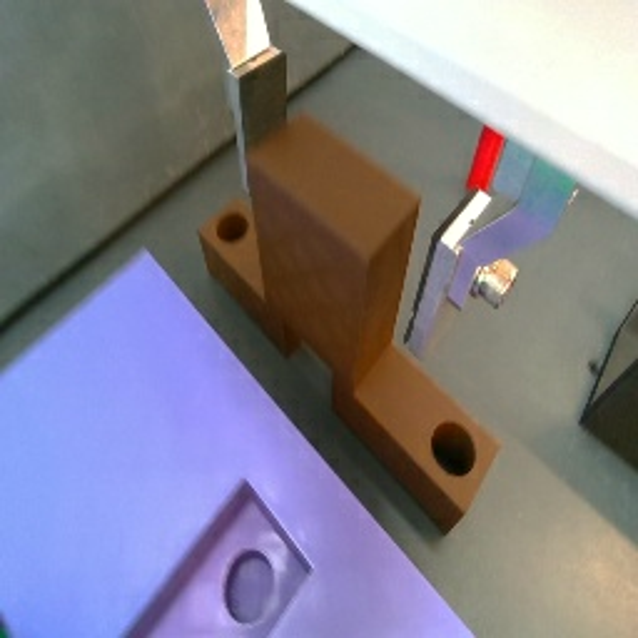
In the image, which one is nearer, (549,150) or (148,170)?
(549,150)

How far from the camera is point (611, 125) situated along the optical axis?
0.186 ft

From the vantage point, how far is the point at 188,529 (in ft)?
0.43

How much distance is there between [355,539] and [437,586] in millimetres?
67

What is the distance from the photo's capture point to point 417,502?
7.32 inches

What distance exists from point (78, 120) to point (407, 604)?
0.27 m

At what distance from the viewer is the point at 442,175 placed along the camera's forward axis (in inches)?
11.45

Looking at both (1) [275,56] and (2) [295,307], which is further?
(2) [295,307]

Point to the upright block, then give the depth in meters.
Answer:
(350, 195), 0.137 meters

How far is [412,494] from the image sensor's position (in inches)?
7.30

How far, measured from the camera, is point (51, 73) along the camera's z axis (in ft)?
0.77

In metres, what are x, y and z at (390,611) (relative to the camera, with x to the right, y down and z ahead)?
(0.025, 0.068, 0.121)

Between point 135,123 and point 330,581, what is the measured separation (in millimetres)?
248

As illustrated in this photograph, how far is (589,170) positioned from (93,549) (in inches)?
6.10

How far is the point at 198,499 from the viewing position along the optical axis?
0.448 feet

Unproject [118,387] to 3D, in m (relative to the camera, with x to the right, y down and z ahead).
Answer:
(-0.078, 0.020, 0.156)

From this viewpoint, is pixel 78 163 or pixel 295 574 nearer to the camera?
pixel 295 574

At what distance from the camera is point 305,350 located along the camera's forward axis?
0.23 meters
